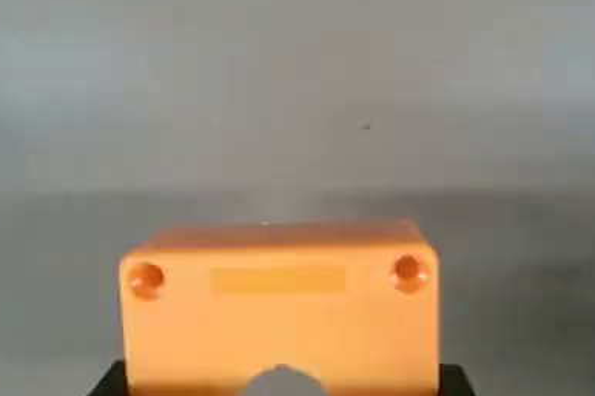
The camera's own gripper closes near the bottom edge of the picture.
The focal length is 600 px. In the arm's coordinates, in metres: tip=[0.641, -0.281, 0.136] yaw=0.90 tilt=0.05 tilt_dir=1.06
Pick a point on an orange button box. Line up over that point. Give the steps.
Orange button box: pixel (281, 318)
Where the gripper would land: (297, 259)
Offset right in the picture ≈ -0.002 m
Offset up in the picture ≈ 0.025 m (as if seen from straight overhead; perspective puts the point's pixel below the landing spot)
Picture right, in the arm's axes = (cos(yaw), sin(yaw)) = (cos(0.90), sin(0.90)) = (0.622, 0.783)
Picture up, in the arm's axes = (-sin(yaw), cos(yaw)) = (-0.783, 0.622)
Move = offset right · picture right + offset up · picture up = -0.002 · (0.622, 0.783) + 0.025 · (-0.783, 0.622) = (-0.021, 0.014) m
New position = tip + move = (0.641, -0.281) + (-0.021, 0.014) = (0.620, -0.267) m
Length of the move = √((-0.021)² + 0.014²) = 0.025 m
Lined up already (within 0.02 m)? 0.025 ≥ 0.02, so no
